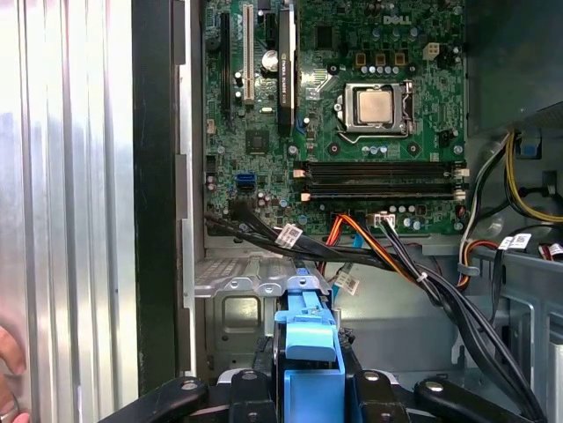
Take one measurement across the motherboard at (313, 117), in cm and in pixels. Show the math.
True span ≈ 24.2 cm
Edges: (206, 117), (464, 117)
Span in the image = 464 - 206 = 258 px
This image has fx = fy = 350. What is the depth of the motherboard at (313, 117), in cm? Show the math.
Depth = focal length · true span / span in the image = 350 · 24.2 / 258 = 32.8 cm
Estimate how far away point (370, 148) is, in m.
0.320
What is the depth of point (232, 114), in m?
0.318
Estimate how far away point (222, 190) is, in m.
0.319
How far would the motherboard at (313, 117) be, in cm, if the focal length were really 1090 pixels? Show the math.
Depth = focal length · true span / span in the image = 1090 · 24.2 / 258 = 102.2 cm
